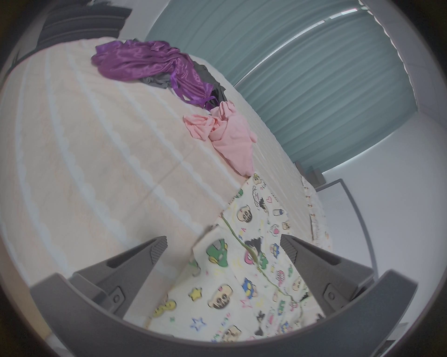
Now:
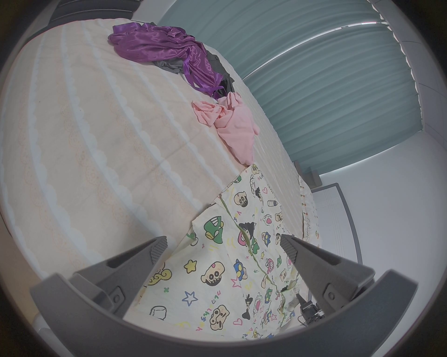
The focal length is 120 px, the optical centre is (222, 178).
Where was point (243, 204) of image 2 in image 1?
[247, 219]
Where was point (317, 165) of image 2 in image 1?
[318, 163]
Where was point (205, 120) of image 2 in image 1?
[199, 134]
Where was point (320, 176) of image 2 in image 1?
[323, 173]
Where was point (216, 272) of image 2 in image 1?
[224, 295]
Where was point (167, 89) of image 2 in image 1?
[155, 106]
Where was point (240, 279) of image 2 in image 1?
[250, 297]
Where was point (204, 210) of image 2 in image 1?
[205, 234]
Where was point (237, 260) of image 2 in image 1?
[246, 279]
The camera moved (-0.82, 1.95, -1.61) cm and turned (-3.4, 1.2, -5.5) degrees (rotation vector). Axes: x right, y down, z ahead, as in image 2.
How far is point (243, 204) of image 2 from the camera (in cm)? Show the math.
Same point in image 1: (247, 219)
Lens distortion: small
With the camera's turn undone = (247, 219) rotated by (3.4, -1.2, 5.5) degrees = (240, 213)
Disparity in y = 213 - 204 = 9 px, too small to triangulate
Depth: about 28.0 cm
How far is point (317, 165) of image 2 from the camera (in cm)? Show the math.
Same point in image 1: (318, 163)
Lens distortion: too large to triangulate
Depth: about 146.7 cm
